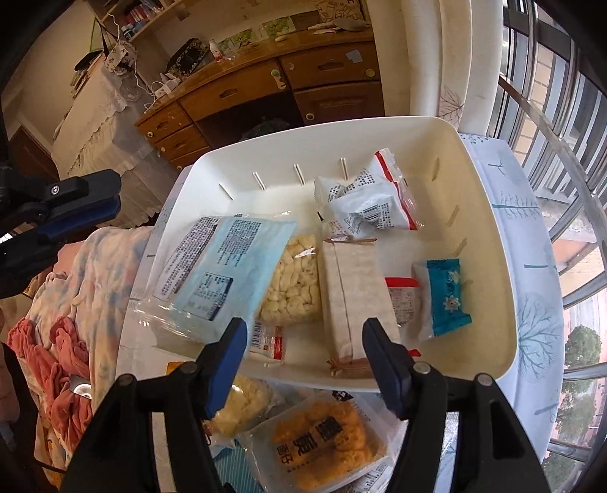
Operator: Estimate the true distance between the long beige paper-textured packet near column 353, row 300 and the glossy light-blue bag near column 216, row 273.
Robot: 125 mm
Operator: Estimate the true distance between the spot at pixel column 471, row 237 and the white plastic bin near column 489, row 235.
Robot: 32 mm
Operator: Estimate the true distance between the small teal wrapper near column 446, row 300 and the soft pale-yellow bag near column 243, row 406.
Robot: 206 mm
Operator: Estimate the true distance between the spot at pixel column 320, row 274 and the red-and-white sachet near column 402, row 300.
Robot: 79 mm
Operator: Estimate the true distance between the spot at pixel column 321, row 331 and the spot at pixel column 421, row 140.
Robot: 232 mm
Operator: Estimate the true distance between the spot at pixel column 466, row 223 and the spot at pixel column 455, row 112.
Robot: 210 mm
